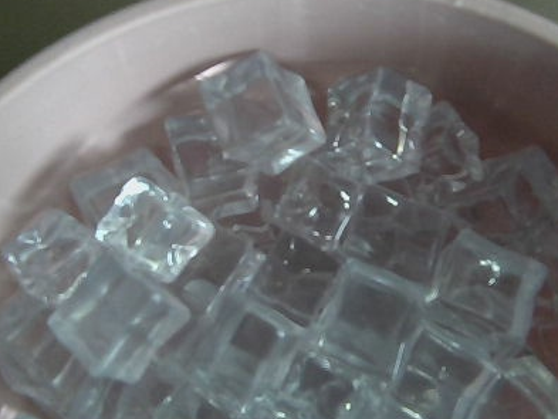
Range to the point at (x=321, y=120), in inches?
~6.6in
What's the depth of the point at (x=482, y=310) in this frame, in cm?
~16.6cm
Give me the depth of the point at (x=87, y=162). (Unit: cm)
~17.4cm
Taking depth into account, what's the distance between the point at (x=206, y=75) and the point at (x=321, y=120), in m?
~0.031m
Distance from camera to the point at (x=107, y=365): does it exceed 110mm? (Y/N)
Y
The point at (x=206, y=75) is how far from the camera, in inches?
~6.4in
